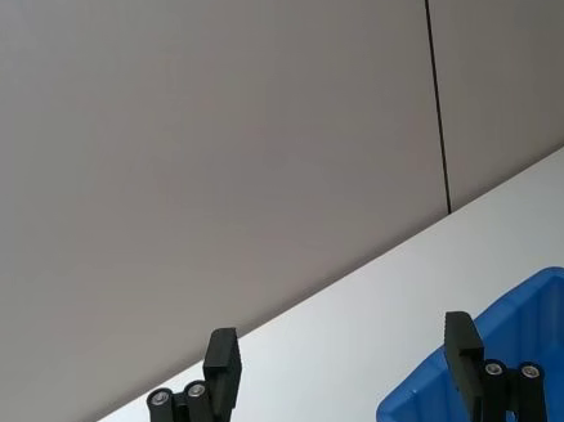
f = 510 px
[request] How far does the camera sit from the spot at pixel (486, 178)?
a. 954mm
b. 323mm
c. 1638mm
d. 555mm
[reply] d
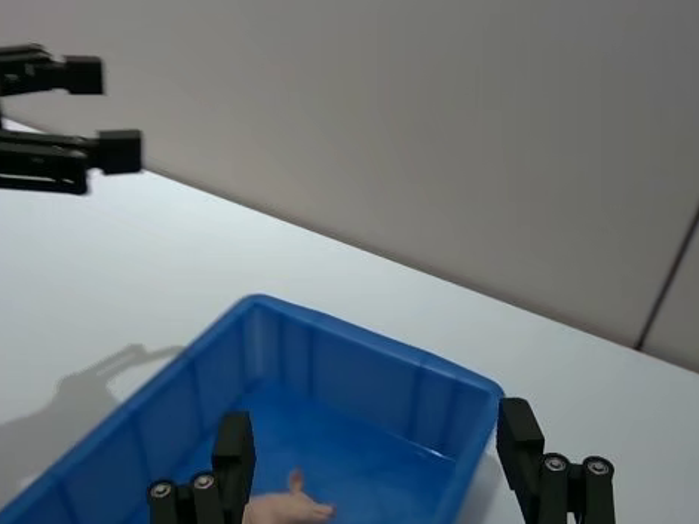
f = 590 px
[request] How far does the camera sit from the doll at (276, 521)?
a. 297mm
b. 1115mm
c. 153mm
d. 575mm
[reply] a
